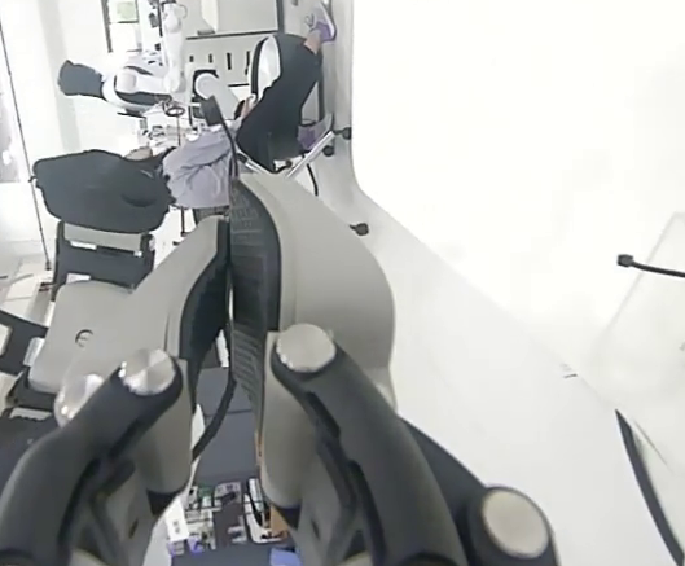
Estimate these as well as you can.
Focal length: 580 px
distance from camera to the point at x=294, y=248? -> 10.3 centimetres
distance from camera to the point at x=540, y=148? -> 37.0 centimetres
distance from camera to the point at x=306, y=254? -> 10.3 centimetres
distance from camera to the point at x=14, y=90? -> 588.5 centimetres
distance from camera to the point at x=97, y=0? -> 573.0 centimetres
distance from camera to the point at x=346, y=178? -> 296.9 centimetres
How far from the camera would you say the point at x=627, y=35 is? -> 29.5 centimetres
